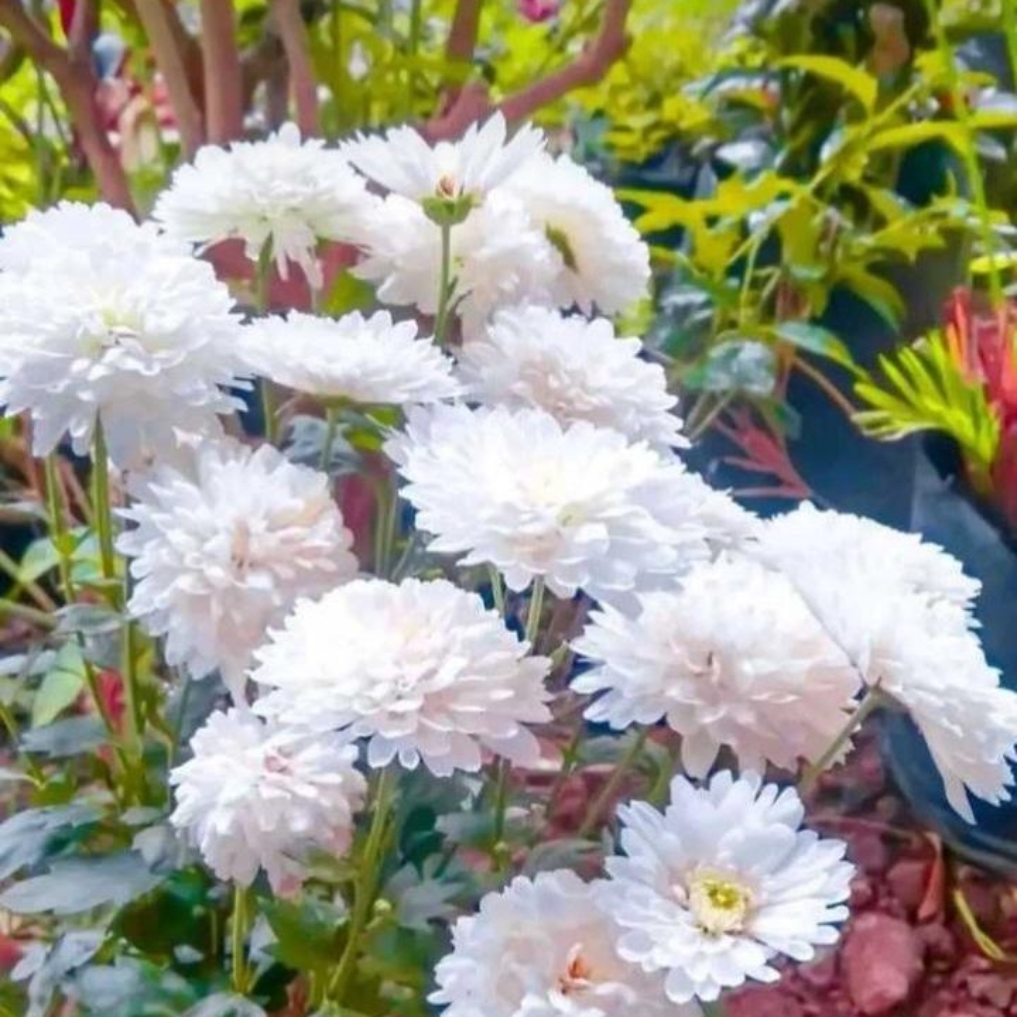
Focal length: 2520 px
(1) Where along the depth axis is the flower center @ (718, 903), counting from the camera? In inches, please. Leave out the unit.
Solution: 21.1
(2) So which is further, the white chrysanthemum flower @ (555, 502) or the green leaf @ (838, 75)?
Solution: green leaf
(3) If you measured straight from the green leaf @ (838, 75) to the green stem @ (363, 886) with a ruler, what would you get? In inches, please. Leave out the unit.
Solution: 19.0
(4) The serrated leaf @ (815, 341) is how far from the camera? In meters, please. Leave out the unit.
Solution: 0.899
